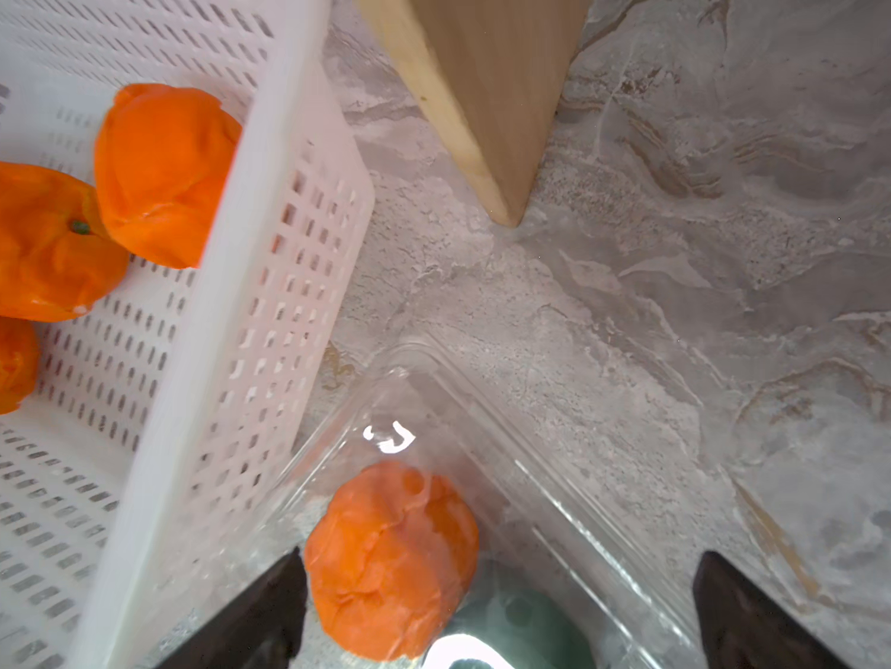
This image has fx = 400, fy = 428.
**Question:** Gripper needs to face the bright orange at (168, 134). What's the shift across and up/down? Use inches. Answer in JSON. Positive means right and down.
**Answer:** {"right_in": -5.6, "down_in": -3.5}

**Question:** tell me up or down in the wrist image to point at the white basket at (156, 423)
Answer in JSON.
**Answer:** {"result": "up"}

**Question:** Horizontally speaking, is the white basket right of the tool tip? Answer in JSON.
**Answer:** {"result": false}

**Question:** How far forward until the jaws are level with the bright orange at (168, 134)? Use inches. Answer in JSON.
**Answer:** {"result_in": 5.0}

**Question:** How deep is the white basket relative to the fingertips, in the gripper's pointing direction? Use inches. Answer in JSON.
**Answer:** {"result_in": 1.0}

